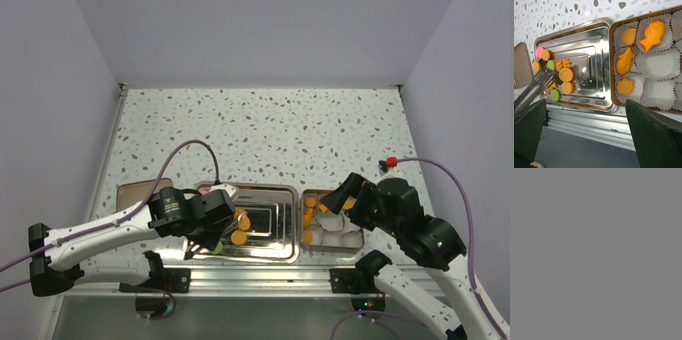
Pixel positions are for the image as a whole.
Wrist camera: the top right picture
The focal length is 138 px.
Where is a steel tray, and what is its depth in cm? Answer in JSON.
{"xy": [587, 45], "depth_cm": 40.2}
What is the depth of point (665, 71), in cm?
28.7
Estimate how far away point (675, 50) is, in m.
0.26
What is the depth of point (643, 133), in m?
0.10
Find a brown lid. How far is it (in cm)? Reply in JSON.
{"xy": [519, 64], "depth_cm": 65.2}
